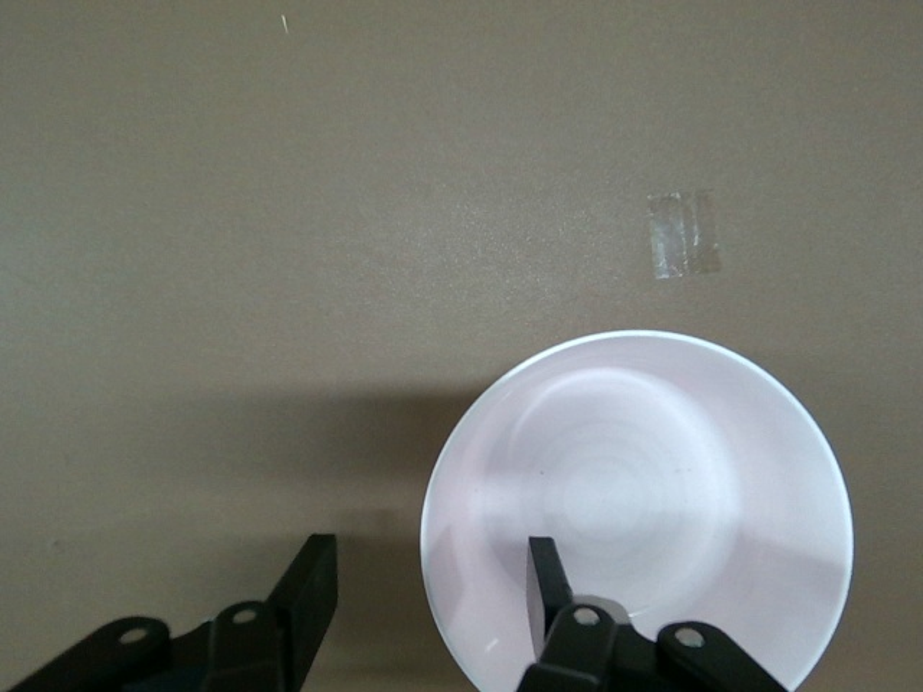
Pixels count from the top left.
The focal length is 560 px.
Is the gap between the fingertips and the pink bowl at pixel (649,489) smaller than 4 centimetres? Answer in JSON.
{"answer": false}
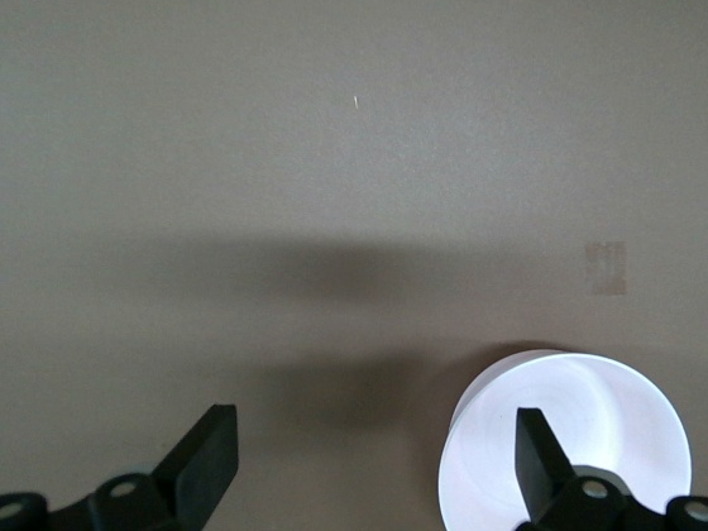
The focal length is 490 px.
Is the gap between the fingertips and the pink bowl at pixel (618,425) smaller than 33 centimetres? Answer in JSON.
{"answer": true}
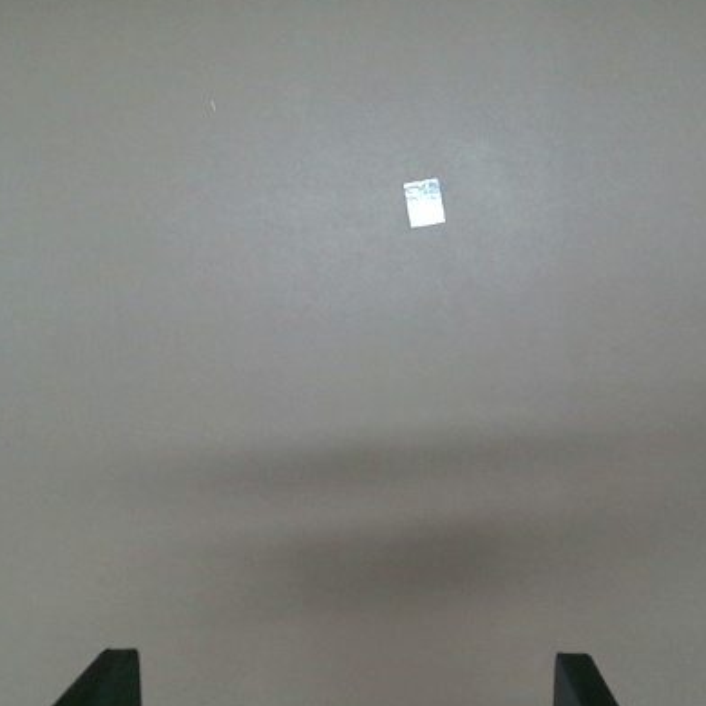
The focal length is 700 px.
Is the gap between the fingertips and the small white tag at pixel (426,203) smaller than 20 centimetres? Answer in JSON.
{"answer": false}
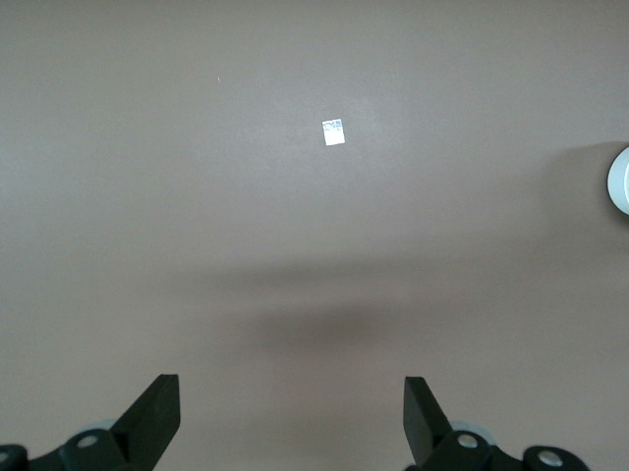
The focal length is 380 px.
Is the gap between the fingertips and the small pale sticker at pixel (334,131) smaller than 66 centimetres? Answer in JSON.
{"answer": true}
